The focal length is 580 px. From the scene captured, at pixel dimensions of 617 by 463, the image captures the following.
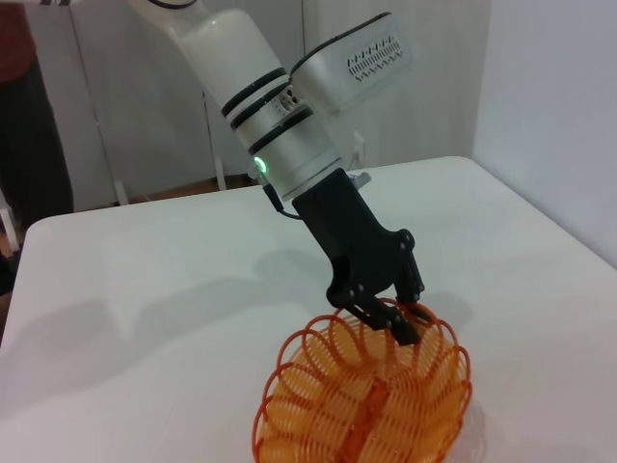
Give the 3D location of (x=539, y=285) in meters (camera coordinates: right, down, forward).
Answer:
(0.230, 0.053, 0.603)

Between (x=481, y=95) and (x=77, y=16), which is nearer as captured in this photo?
(x=481, y=95)

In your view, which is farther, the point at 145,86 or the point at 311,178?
the point at 145,86

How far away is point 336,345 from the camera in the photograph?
477 millimetres

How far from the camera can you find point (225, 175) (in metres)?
2.070

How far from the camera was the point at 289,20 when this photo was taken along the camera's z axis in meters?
1.778

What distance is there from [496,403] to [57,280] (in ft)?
1.460

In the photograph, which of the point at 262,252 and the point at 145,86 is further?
the point at 145,86

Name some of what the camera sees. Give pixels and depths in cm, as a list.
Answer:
- basket (366, 405): 44.2 cm

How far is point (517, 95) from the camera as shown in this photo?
0.752 m

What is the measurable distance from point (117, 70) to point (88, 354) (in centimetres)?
141.1

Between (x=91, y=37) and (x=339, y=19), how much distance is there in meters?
0.732

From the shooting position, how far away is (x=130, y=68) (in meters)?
1.752

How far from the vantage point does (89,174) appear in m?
1.901

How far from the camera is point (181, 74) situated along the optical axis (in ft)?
5.955

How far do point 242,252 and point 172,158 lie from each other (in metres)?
1.401

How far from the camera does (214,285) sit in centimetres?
60.2

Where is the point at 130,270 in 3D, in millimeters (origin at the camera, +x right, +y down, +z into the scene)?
(-197, 40, 626)
